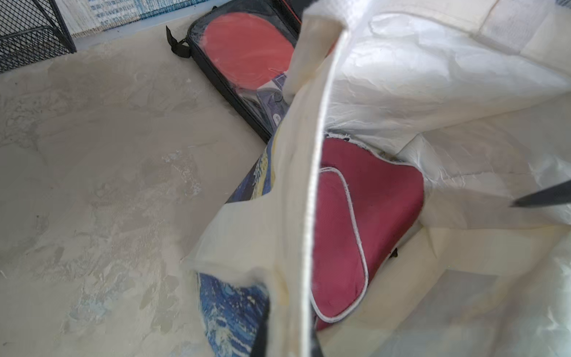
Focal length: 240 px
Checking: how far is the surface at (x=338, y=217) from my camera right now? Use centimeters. 28.7 cm
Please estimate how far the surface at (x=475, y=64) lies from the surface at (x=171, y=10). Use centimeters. 51.1 cm
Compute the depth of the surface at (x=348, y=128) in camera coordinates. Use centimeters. 29.5 cm
